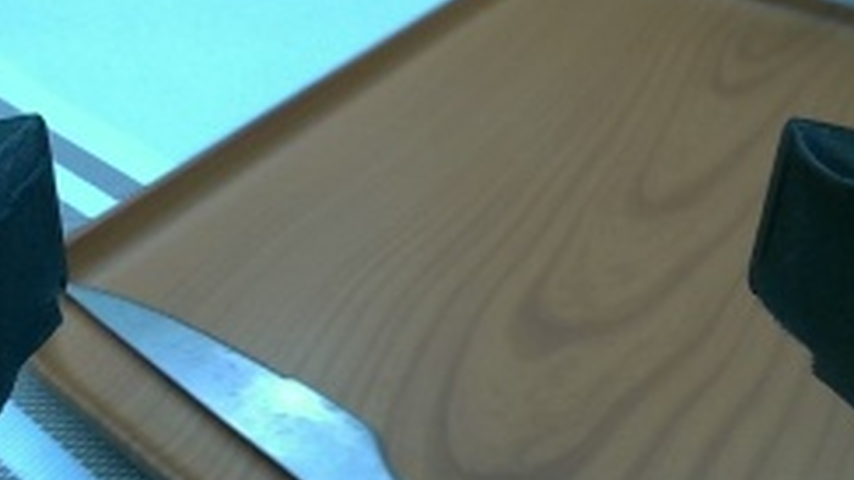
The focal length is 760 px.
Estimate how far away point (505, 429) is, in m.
0.189
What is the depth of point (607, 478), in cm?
18.0
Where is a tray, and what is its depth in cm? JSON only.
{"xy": [460, 240], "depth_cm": 24.2}
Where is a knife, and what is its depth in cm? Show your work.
Position in the image: (295, 425)
Edges: (278, 465), (327, 402)
Span in the image = sqrt((327 - 278)^2 + (465 - 402)^2) = 80 px
True span ≈ 2.0 cm
Distance = focal length * true span / span in the image = 760 * 2.0 / 80 = 19.0 cm
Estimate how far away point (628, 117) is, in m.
0.304
